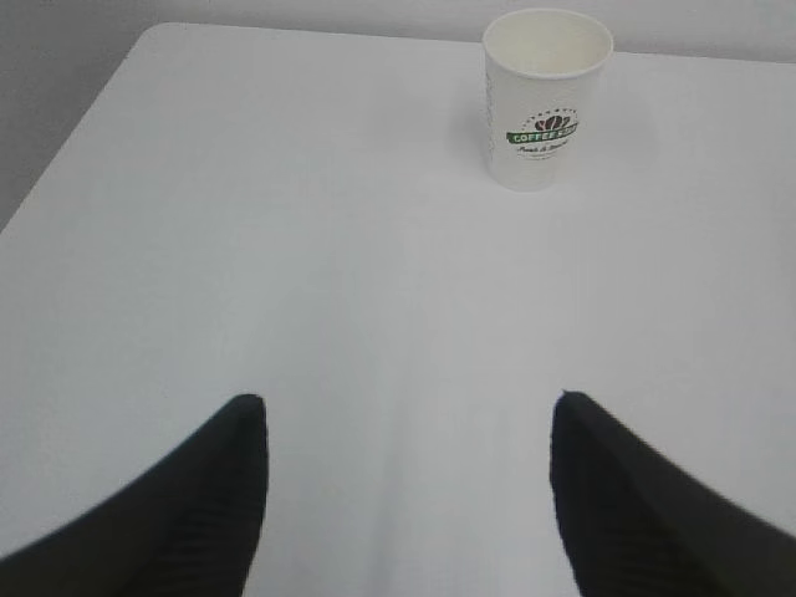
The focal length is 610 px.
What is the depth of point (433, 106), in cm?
57.0
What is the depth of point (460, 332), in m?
0.414
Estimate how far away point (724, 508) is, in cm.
7.8
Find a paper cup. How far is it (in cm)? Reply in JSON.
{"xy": [549, 55], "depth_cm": 47.1}
